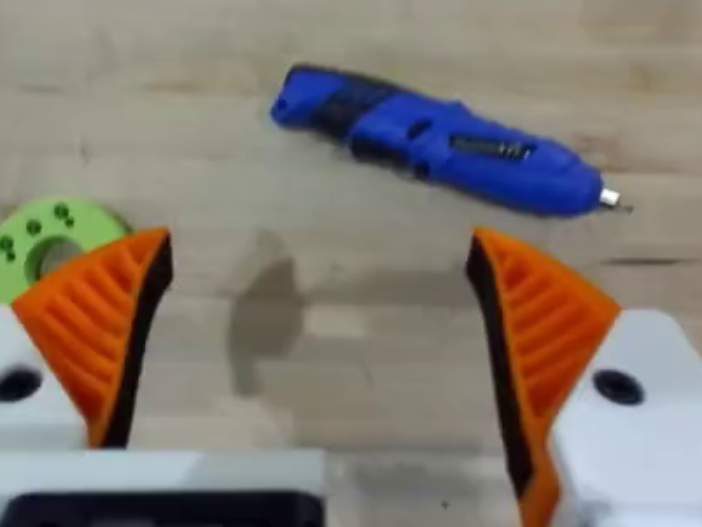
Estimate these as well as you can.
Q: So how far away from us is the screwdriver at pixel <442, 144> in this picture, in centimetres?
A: It's roughly 37.9 cm from the lens.
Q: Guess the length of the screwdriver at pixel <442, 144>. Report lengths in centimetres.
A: It measures roughly 23.0 cm.
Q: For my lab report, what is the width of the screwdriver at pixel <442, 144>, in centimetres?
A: 5.0 cm, roughly.
